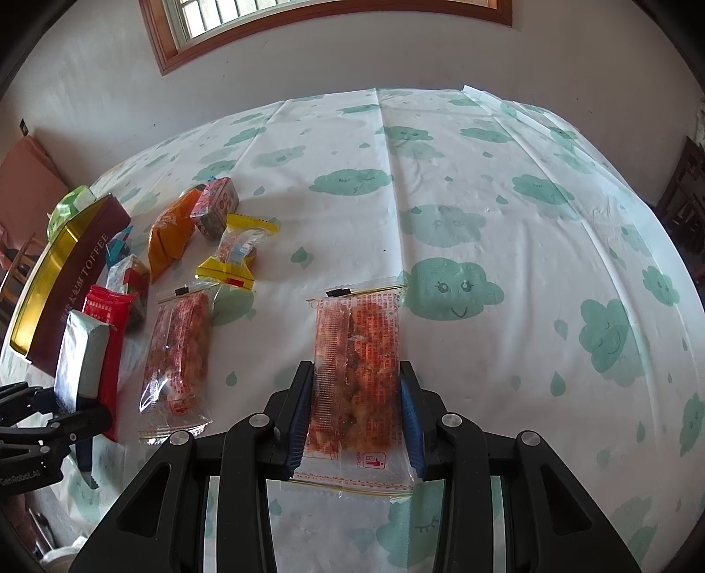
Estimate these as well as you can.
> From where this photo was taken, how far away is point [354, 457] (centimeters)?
~10.5 cm
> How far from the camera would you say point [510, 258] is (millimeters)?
~160 mm
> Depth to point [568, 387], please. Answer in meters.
~0.109 m
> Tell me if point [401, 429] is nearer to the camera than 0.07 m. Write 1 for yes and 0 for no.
0
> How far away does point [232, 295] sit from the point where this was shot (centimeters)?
~17.0 cm
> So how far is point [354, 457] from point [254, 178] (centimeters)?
~26.5 cm
